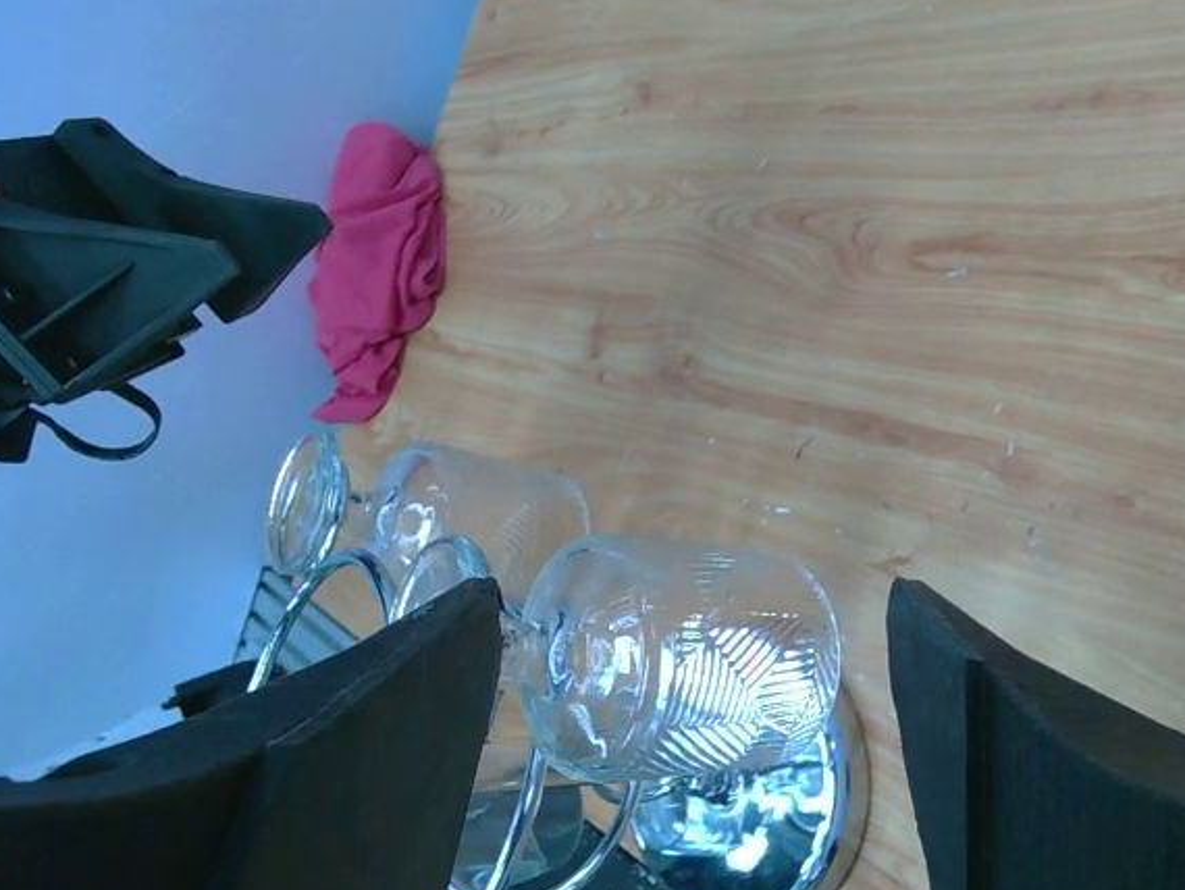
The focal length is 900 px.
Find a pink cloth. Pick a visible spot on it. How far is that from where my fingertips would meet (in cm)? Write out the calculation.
Where the fingertips would meet: at (691, 595), depth ≈ 14.9 cm
Pink cloth: at (383, 252), depth ≈ 76.0 cm
Forward = object depth - fingertip depth = 76.0 - 14.9 = 61.1 cm
Right of the fingertips ≈ -28.7 cm
Down from the fingertips ≈ -21.1 cm
Distance = √(forward² + right² + down²) = √(61.1² + (-28.7)² + (-21.1)²) = 70.7 cm
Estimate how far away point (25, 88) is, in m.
0.658
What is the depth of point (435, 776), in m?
0.113
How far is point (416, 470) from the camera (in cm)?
35.1
